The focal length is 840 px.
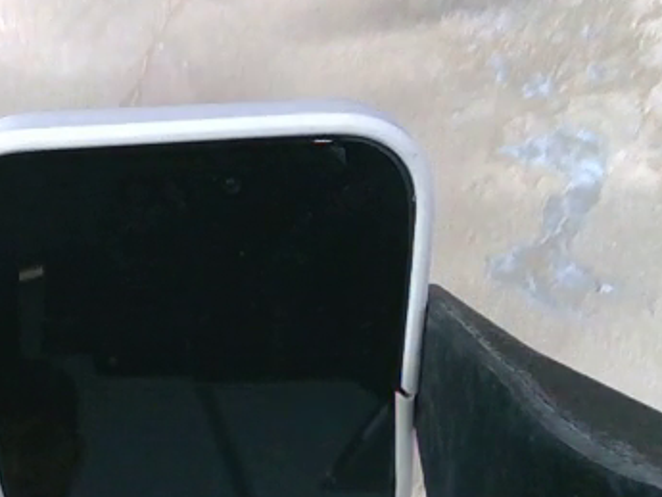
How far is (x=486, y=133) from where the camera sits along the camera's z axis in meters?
0.280

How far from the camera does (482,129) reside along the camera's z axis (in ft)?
0.917

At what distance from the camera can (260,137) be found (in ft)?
0.392

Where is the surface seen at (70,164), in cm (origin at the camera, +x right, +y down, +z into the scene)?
(-3.8, -1.2, 11.7)

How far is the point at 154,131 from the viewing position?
117 millimetres

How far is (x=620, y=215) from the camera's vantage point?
274mm

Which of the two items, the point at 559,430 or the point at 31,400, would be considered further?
the point at 31,400

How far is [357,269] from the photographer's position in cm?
13.0

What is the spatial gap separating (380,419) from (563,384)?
0.045 m

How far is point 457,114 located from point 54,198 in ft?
0.607

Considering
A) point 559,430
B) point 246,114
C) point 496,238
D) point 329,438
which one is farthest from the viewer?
point 496,238

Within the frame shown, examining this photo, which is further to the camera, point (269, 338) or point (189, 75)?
point (189, 75)

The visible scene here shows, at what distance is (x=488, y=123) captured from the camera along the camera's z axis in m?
0.279

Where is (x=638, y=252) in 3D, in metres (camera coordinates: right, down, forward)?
(0.093, 0.001, 0.273)

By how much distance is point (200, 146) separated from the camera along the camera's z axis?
119 mm

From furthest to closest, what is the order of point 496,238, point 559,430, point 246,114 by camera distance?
point 496,238
point 246,114
point 559,430

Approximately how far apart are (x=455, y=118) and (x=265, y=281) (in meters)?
0.166

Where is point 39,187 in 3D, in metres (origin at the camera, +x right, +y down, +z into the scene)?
(-0.043, -0.009, 0.118)

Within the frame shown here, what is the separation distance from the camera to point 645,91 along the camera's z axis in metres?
0.274

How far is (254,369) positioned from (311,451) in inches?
0.75

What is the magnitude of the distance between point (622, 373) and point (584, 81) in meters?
0.092

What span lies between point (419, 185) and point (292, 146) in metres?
0.020
